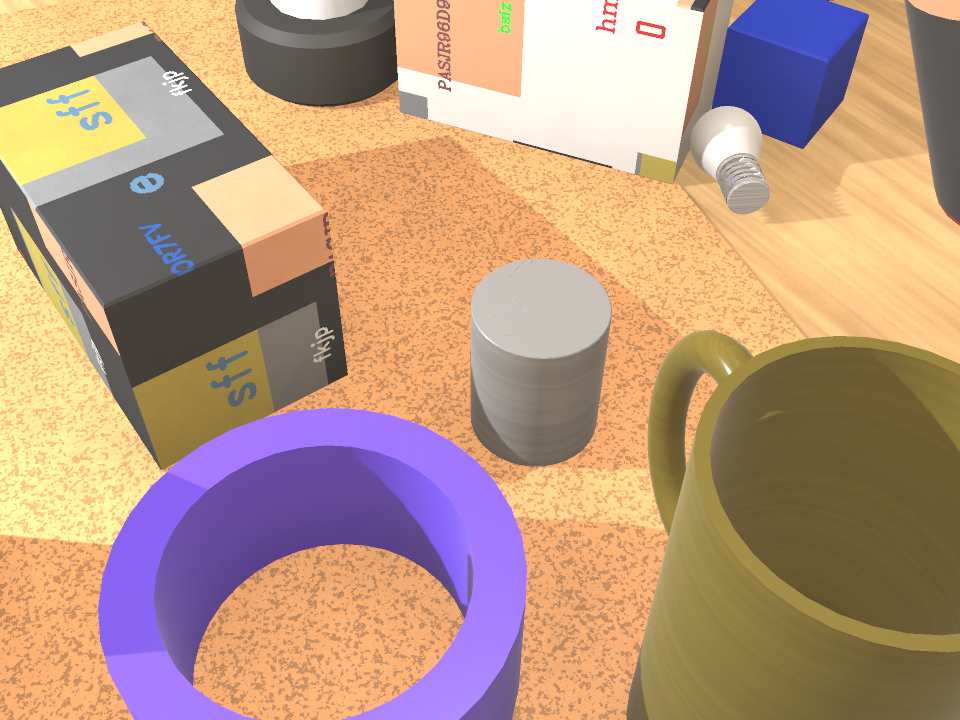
* **range to the surface at <603, 9>:** 391 mm
* **the mug located at <822, 516> distance from lens:** 261 mm
* **the box located at <167, 239> depth (from camera):** 300 mm
* **depth of the surface at <630, 141>:** 426 mm
* **sensor-to-cube located at <789, 64> distance:** 430 mm
